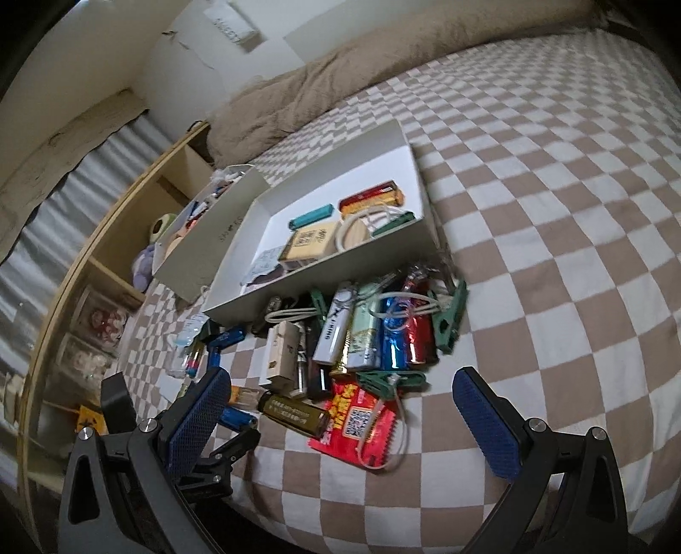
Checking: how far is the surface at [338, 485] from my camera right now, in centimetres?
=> About 15.0 centimetres
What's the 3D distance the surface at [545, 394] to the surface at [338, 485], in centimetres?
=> About 14.8 centimetres
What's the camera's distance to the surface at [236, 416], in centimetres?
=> About 22.8 centimetres
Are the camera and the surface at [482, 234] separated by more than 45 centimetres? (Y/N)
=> N
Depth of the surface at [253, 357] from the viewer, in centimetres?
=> About 28.7 centimetres
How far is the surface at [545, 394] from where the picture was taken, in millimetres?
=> About 109 millimetres
